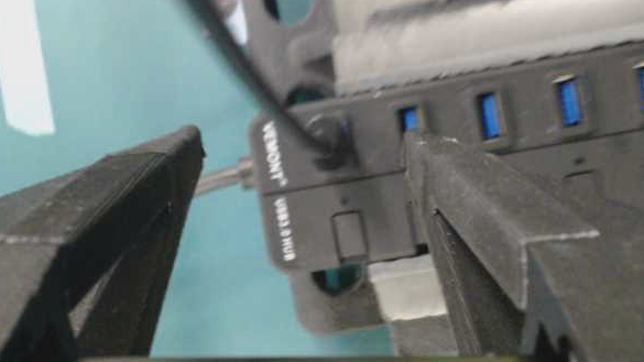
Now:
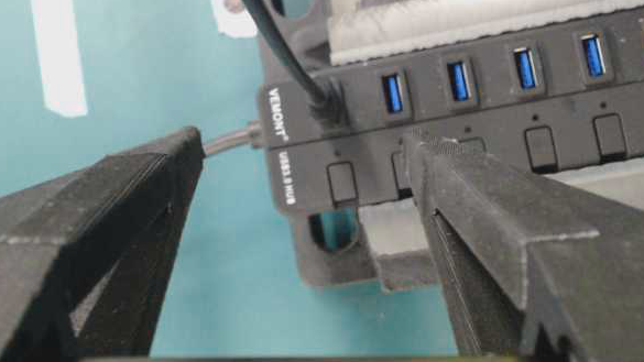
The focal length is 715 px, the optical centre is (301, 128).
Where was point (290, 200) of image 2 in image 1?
[288, 256]
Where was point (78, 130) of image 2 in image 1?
[45, 149]
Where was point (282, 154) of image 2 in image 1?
[279, 201]
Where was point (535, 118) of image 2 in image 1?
[579, 161]
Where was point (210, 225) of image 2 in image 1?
[197, 258]
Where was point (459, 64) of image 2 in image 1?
[489, 95]
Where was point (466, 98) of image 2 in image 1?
[497, 136]
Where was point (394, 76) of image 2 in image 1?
[412, 109]
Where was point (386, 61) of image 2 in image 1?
[403, 90]
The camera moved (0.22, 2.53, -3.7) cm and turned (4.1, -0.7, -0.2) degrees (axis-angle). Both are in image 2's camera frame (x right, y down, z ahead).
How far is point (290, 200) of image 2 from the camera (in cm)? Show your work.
In image 1: (288, 256)
Lens distortion: small
Without the rotation = (288, 256) rotated by (-4.1, 0.7, 0.2) degrees = (296, 310)
Disparity in y = 310 − 200 = 110 px
Pixels from centre = 310 − 128 = 182 px
Depth = (focal length × move down − pixels from centre × move ahead) ÷ disparity = (715 × 2.53 − 182 × (-3.7)) ÷ 110 = (1808.95 − (-673.4)) ÷ 110 = 2482.35 ÷ 110 = 22.6 cm
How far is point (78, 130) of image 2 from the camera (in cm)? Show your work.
In image 1: (45, 149)
Lens distortion: small
Without the rotation = (45, 149) rotated by (-4.1, 0.7, 0.2) degrees = (53, 199)
Disparity in y = 199 − 130 = 69 px
Pixels from centre = 199 − 128 = 71 px
Depth = (focal length × move down − pixels from centre × move ahead) ÷ disparity = (715 × 2.53 − 71 × (-3.7)) ÷ 69 = (1808.95 − (-262.7)) ÷ 69 = 2071.65 ÷ 69 = 30.0 cm
